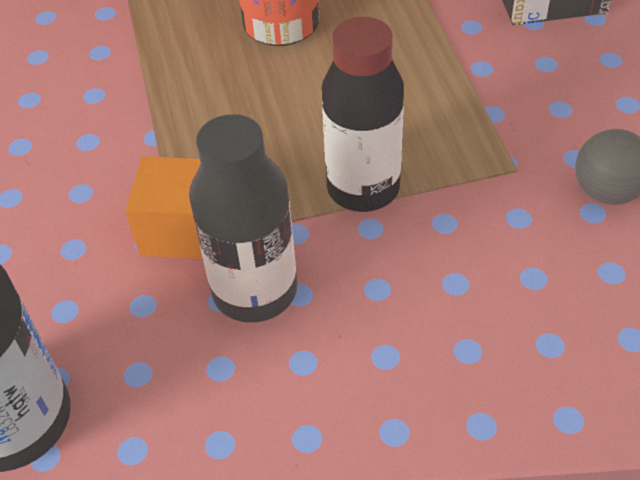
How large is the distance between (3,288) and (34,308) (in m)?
0.120

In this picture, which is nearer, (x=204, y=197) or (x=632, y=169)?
(x=204, y=197)

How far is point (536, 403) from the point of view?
45.6 centimetres

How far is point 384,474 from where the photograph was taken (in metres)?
0.436

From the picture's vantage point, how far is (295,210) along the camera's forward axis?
536 millimetres

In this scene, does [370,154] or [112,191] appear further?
[112,191]

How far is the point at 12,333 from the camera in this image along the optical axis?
389 mm

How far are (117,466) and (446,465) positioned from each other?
0.157 metres

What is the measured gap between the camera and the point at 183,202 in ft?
1.611

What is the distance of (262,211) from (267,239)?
0.019 meters

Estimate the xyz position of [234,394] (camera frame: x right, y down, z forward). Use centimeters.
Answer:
(-4.3, 7.8, 46.6)

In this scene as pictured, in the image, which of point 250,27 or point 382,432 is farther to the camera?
point 250,27

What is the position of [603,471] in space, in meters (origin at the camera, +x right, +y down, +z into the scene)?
(0.133, 0.109, 0.435)

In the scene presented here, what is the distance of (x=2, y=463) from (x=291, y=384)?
0.469ft

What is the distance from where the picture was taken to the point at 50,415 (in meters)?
0.439

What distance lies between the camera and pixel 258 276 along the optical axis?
1.511 feet

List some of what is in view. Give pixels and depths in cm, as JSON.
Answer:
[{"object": "bottle", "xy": [363, 116], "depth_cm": 47.3}]

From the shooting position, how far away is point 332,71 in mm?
473
